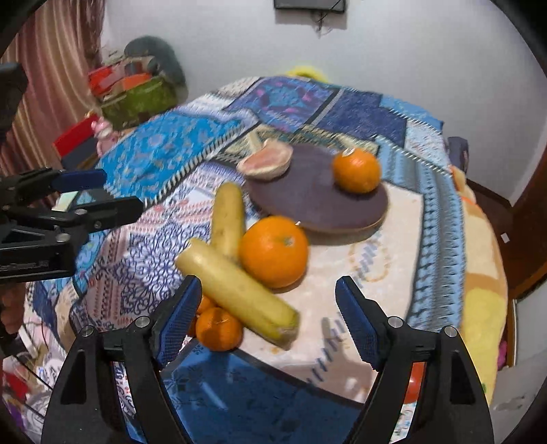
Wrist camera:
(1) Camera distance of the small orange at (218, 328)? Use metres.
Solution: 0.142
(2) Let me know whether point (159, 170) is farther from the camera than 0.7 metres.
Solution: No.
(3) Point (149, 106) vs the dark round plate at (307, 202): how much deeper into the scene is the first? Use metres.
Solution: 0.869
